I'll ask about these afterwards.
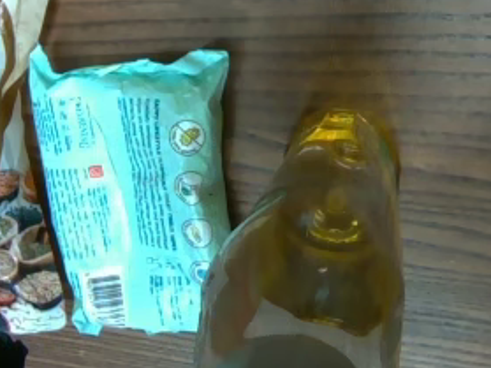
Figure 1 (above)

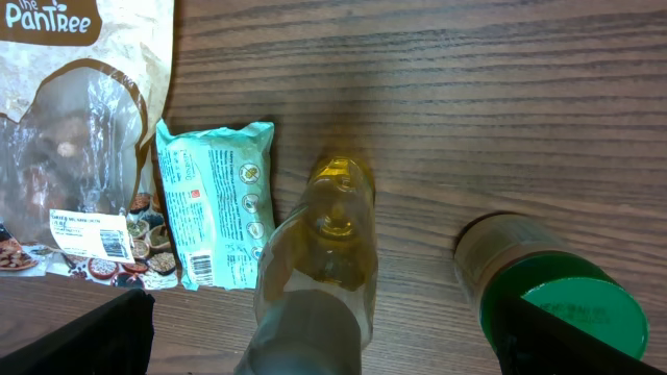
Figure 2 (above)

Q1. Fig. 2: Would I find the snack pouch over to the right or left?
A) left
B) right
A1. A

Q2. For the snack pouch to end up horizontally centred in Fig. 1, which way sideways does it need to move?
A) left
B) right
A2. B

